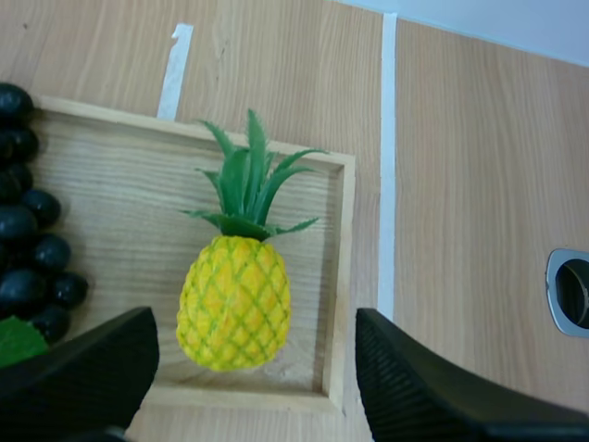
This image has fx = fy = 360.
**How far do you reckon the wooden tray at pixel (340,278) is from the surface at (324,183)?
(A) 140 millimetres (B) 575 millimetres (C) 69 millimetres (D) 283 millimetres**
C

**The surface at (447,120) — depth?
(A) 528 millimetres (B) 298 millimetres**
B

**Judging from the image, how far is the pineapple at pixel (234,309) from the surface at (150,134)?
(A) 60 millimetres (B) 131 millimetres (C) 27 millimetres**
B

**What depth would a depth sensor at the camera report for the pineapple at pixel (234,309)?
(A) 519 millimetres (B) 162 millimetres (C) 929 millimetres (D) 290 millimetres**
B

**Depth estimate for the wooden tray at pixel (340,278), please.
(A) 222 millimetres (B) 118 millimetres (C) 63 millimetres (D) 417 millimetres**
A

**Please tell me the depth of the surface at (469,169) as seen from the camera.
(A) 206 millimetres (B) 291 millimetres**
B

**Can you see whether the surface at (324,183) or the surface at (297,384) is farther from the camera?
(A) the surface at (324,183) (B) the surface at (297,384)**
A

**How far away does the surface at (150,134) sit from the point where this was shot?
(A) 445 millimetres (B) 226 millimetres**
B

